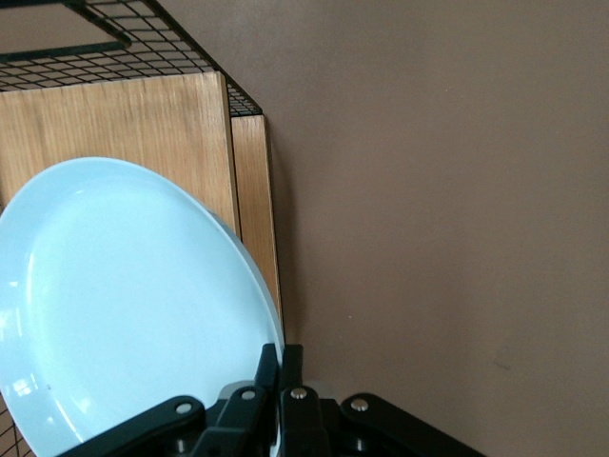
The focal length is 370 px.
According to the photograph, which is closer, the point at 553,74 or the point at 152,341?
the point at 152,341

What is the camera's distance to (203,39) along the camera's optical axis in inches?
14.45

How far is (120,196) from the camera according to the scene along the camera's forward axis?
0.175 meters

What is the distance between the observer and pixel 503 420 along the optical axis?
0.411 metres

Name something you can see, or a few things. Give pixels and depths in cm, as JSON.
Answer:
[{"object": "plate", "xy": [133, 305], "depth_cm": 18.8}]

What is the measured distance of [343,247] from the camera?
0.390 meters

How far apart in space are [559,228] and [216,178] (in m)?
0.351

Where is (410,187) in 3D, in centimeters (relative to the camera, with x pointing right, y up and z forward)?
(10.7, 4.4, 37.9)

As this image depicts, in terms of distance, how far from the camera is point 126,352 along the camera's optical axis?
19.4 centimetres

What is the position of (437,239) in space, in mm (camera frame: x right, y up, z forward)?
(136, -10, 384)

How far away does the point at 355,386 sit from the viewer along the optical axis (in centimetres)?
41.6

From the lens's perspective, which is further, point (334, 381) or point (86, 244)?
point (334, 381)

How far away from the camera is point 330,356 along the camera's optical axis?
1.348 ft

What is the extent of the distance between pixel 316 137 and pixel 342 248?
0.117 meters

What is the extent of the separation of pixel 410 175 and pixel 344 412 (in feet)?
1.007

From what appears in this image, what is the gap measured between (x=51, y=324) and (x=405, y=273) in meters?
0.310

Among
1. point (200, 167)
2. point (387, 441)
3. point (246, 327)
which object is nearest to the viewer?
point (387, 441)

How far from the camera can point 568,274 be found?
15.00 inches
